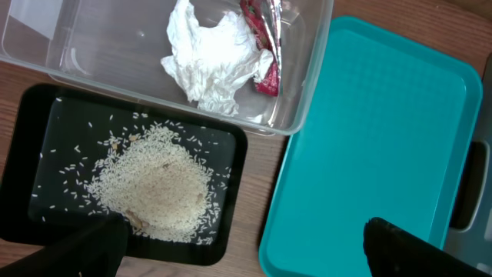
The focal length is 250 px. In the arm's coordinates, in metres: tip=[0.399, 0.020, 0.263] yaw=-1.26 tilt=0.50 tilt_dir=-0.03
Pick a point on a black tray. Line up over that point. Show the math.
Black tray: pixel (51, 124)
Spot straight below the gripper: (211, 164)
Error right in the picture ≈ -0.208 m
Error up in the picture ≈ 0.052 m
Picture right, in the arm's axes = (cos(yaw), sin(yaw)) = (cos(-1.26), sin(-1.26)) = (0.306, -0.952)
Picture up, in the arm's axes = (-sin(yaw), cos(yaw)) = (0.952, 0.306)
Move = error right · picture right + error up · picture up = -0.208 · (0.306, -0.952) + 0.052 · (0.952, 0.306) = (-0.014, 0.214) m
New position = tip + move = (0.399, 0.020) + (-0.014, 0.214) = (0.385, 0.234) m
Length of the move = √((-0.014)² + 0.214²) = 0.214 m
Already lined up (within 0.02 m)? 0.214 ≥ 0.02, so no
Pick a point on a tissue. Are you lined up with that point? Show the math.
Tissue: pixel (217, 60)
Spot straight below the gripper: (211, 164)
Error right in the picture ≈ 0.005 m
Error up in the picture ≈ 0.139 m
Picture right, in the arm's axes = (cos(yaw), sin(yaw)) = (cos(-1.26), sin(-1.26)) = (0.306, -0.952)
Picture up, in the arm's axes = (-sin(yaw), cos(yaw)) = (0.952, 0.306)
Move = error right · picture right + error up · picture up = 0.005 · (0.306, -0.952) + 0.139 · (0.952, 0.306) = (0.134, 0.038) m
New position = tip + move = (0.399, 0.020) + (0.134, 0.038) = (0.533, 0.058) m
Length of the move = √(0.134² + 0.038²) = 0.139 m
Lined up (within 0.02 m)? 0.139 ≥ 0.02, so no
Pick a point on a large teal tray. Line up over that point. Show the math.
Large teal tray: pixel (374, 158)
Spot straight below the gripper: (211, 164)
Error right in the picture ≈ 0.260 m
Error up in the picture ≈ 0.007 m
Picture right, in the arm's axes = (cos(yaw), sin(yaw)) = (cos(-1.26), sin(-1.26)) = (0.306, -0.952)
Picture up, in the arm's axes = (-sin(yaw), cos(yaw)) = (0.952, 0.306)
Move = error right · picture right + error up · picture up = 0.260 · (0.306, -0.952) + 0.007 · (0.952, 0.306) = (0.086, -0.245) m
New position = tip + move = (0.399, 0.020) + (0.086, -0.245) = (0.485, -0.225) m
Length of the move = √(0.086² + (-0.245)²) = 0.260 m
Already lined up (within 0.02 m)? 0.260 ≥ 0.02, so no
